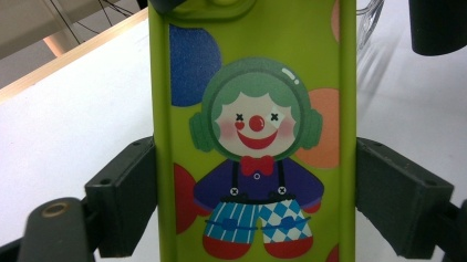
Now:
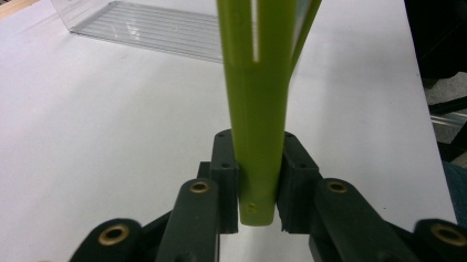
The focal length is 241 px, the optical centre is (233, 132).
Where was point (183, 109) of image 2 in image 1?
hidden
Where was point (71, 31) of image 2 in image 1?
hidden
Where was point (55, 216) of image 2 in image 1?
hidden
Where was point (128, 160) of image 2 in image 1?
hidden
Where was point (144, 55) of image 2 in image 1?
hidden
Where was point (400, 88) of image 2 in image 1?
out of view
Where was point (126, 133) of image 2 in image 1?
hidden
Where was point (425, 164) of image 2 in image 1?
out of view
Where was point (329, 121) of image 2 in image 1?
[404, 149]
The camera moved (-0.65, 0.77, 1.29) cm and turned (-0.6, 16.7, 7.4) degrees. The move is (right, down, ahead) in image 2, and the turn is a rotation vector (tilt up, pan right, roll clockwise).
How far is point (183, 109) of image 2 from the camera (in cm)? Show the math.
In image 1: hidden, so can't triangulate
Depth ≈ 21.3 cm
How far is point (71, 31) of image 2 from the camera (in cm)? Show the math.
In image 1: hidden, so can't triangulate
Depth ≈ 29.1 cm
